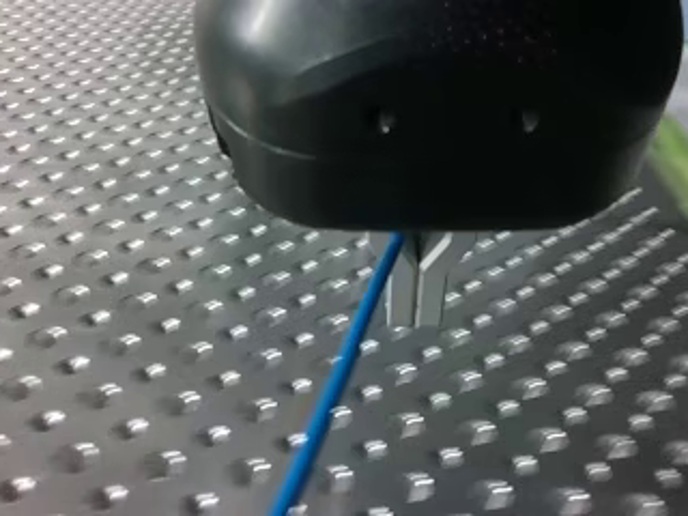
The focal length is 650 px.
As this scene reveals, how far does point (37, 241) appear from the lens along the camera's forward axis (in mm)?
224

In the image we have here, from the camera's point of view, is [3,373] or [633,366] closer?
[3,373]

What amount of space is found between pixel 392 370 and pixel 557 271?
0.314 feet

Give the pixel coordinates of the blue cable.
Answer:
(334, 396)

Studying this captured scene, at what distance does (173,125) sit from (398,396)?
192 millimetres

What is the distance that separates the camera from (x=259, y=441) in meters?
0.16

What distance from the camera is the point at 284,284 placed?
0.729 feet

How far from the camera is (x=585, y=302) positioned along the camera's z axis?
237mm

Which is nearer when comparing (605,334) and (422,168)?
(422,168)

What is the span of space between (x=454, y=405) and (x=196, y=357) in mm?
75

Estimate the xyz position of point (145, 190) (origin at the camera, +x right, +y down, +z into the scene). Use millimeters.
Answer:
(-78, -27, 262)

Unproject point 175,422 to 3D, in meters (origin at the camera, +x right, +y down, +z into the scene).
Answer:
(-0.043, 0.042, 0.166)

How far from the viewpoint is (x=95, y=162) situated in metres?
0.28

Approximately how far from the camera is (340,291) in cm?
22.3

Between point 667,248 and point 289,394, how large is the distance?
0.629ft

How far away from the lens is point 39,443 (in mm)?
155

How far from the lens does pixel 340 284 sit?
0.23 m

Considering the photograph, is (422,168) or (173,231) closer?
(422,168)
